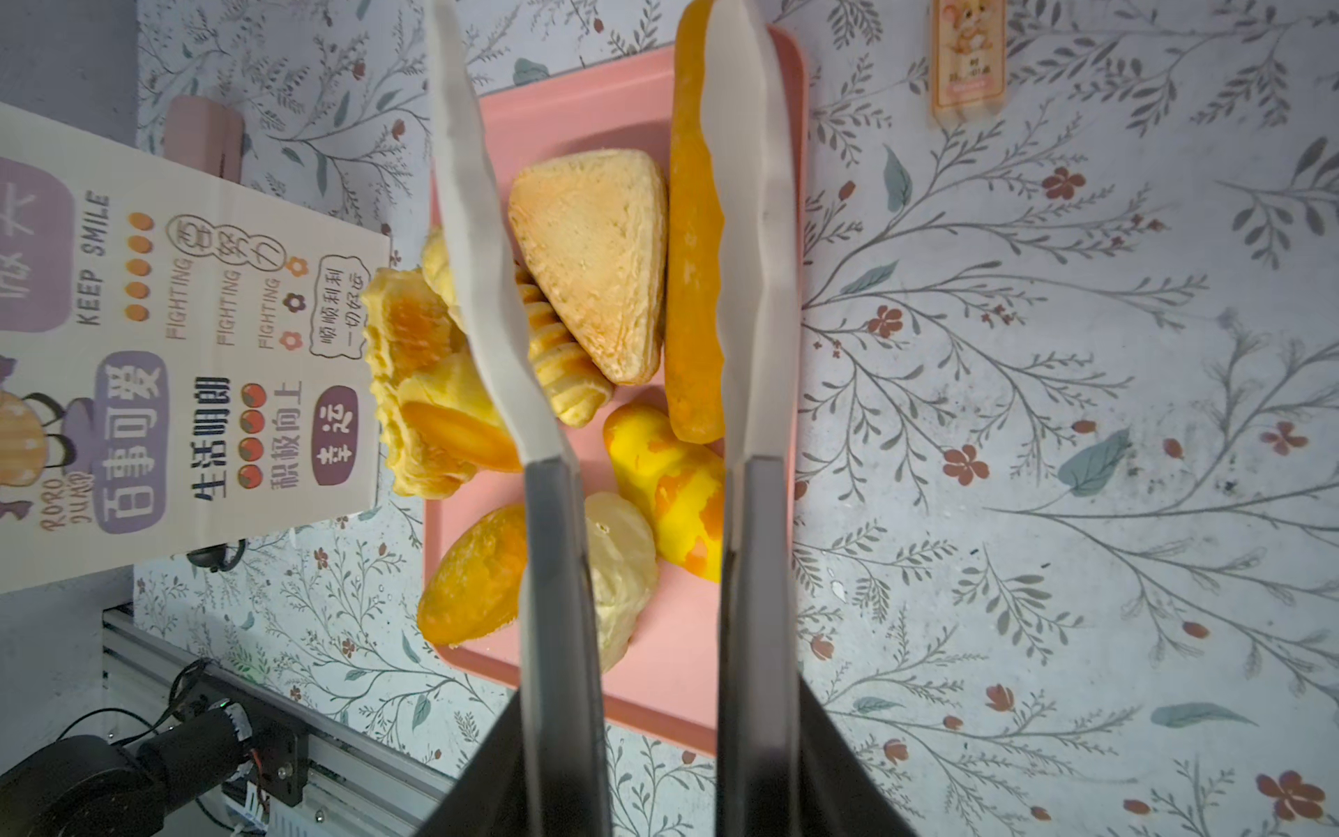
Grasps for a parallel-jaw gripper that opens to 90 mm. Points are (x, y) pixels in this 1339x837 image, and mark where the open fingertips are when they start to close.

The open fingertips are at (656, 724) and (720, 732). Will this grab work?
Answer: No

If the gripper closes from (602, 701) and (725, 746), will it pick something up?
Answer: Yes

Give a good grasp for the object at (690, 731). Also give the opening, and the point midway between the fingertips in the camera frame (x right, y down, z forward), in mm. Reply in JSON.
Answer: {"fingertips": [[659, 746], [661, 693]], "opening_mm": 31, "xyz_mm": [-3, 180, 288]}

